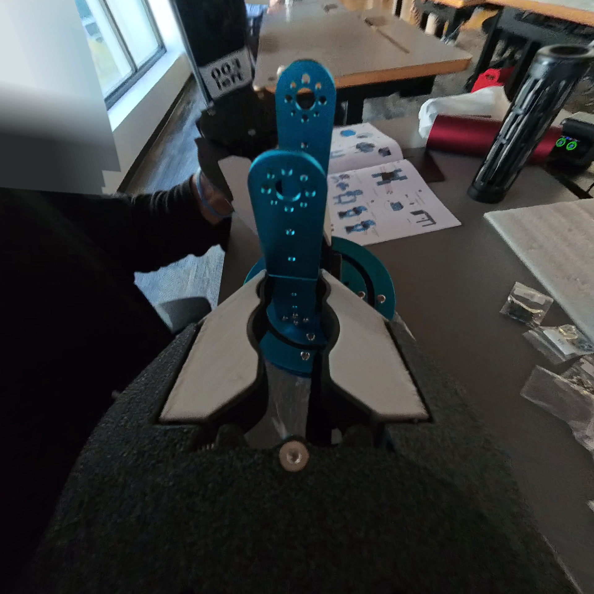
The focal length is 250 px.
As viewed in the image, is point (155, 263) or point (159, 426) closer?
point (159, 426)

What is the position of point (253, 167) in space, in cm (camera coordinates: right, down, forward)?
(-1.4, -4.3, 8.2)

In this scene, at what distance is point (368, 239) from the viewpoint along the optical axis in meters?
0.40

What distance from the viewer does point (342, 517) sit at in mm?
43

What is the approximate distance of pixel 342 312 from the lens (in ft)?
0.32

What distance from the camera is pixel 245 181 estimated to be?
0.19 metres

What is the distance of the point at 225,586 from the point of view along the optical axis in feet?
0.12

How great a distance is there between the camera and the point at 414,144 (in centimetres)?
54.8

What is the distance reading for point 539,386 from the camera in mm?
250

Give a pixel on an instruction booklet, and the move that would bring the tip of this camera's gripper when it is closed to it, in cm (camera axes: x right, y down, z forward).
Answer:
(385,199), offset (16.1, -16.0, 29.6)

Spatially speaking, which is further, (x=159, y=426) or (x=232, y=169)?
(x=232, y=169)

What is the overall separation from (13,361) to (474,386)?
42.0 centimetres

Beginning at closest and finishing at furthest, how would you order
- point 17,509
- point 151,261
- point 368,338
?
point 368,338, point 17,509, point 151,261

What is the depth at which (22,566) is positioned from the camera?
19.2 cm

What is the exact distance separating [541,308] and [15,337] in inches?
21.00

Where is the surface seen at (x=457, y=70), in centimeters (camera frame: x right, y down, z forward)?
(55.8, -78.8, 86.7)

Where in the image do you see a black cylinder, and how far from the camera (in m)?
[520, 128], 0.334 m

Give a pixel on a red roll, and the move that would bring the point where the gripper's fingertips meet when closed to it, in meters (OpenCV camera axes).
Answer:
(466, 135), offset (0.323, -0.293, 0.322)

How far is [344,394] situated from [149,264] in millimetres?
415

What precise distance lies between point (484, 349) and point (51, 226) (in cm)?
48.1
